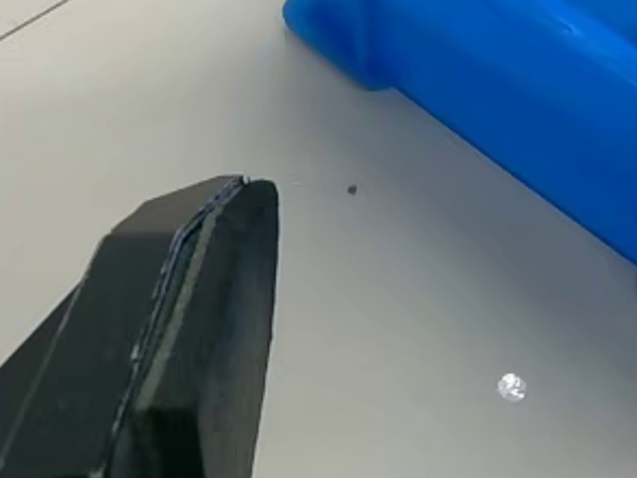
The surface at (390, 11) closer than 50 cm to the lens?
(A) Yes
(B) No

A

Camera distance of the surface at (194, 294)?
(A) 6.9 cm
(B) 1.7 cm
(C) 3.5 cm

A

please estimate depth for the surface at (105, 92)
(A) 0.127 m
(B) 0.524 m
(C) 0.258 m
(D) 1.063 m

C

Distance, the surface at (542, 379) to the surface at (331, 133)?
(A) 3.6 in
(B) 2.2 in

A

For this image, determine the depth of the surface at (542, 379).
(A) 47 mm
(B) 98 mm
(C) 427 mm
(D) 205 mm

D

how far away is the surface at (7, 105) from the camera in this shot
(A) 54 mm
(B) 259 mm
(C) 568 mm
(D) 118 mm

B

